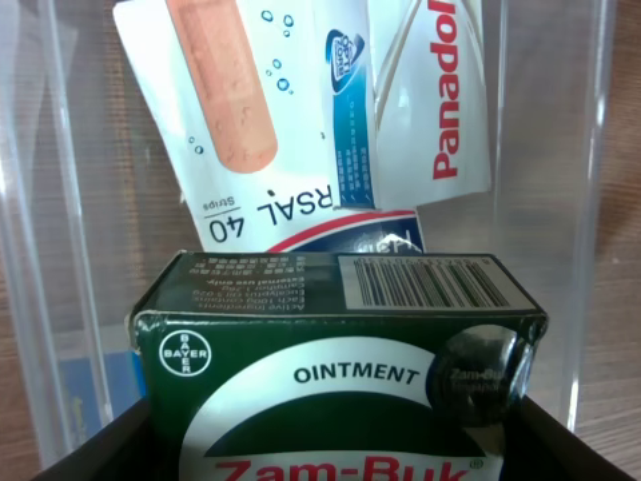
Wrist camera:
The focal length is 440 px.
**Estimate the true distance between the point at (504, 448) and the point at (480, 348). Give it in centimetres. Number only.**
2.4

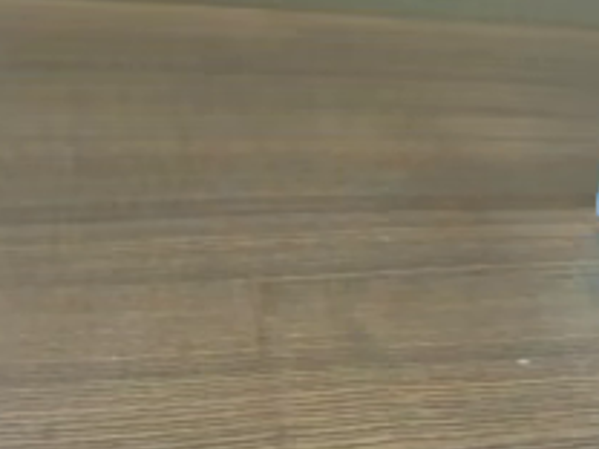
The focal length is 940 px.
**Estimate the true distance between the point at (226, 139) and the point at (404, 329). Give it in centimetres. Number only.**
15.5

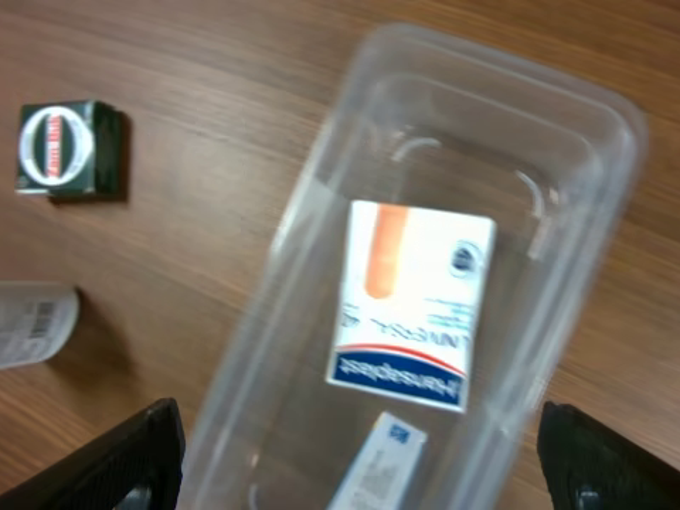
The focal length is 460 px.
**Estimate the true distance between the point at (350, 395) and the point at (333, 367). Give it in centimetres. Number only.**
5.0

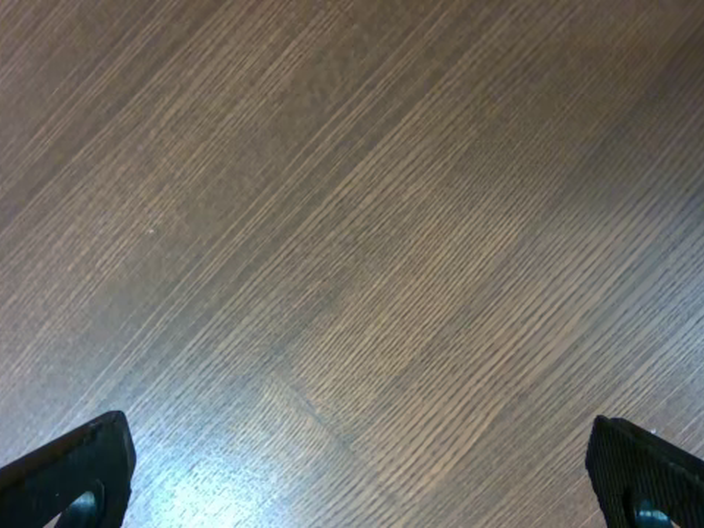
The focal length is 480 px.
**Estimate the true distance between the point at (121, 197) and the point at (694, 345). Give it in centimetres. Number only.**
31.4

